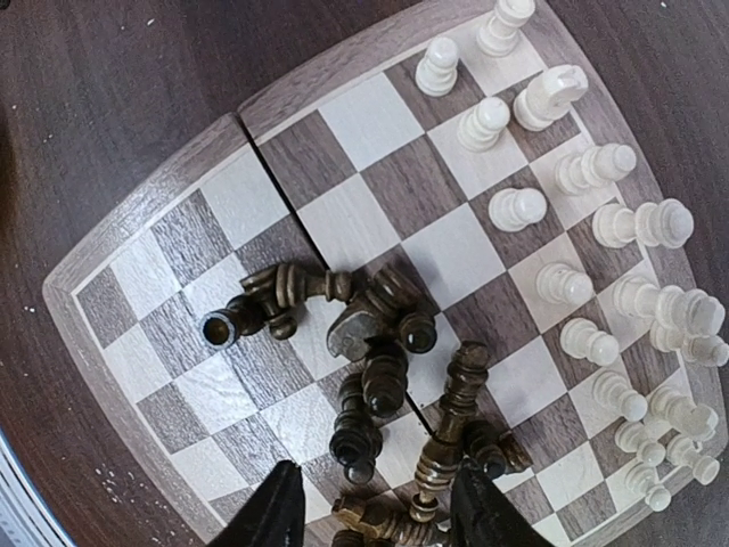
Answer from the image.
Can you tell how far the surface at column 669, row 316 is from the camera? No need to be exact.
Depth: 11 centimetres.

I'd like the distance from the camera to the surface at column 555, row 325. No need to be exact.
I'd say 14 centimetres.

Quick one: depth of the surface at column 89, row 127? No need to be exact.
About 17 centimetres.

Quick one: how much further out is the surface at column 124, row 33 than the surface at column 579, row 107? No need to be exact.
The gap is 3 centimetres.

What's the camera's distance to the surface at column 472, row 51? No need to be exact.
Approximately 14 centimetres.

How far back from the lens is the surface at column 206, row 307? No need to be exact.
The surface at column 206, row 307 sits about 15 centimetres away.

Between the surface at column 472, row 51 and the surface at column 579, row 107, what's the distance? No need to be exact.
That's roughly 5 centimetres.

